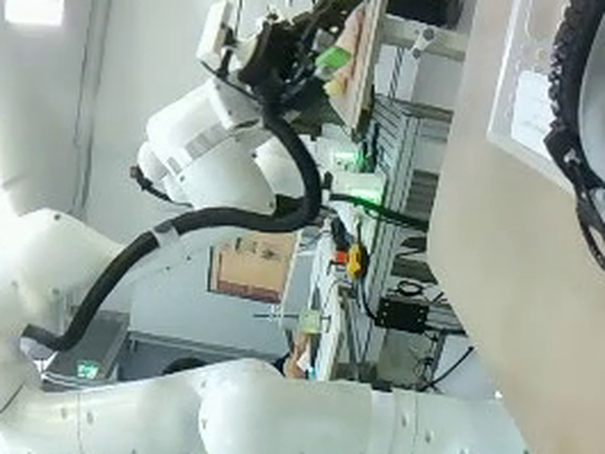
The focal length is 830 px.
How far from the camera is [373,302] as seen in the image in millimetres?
1804

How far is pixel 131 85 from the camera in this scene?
524.4 cm

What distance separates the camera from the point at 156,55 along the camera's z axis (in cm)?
521.1

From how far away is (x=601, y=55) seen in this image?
364 millimetres

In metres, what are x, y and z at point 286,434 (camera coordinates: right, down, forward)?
(-0.016, 0.202, 0.796)

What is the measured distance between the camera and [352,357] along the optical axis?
1980 mm

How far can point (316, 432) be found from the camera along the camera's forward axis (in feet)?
2.632

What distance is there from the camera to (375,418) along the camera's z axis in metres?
0.814

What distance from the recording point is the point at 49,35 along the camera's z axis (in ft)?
15.147

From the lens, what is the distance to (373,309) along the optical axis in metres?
1.811

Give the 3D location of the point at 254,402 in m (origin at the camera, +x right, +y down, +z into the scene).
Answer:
(-0.047, 0.170, 0.797)
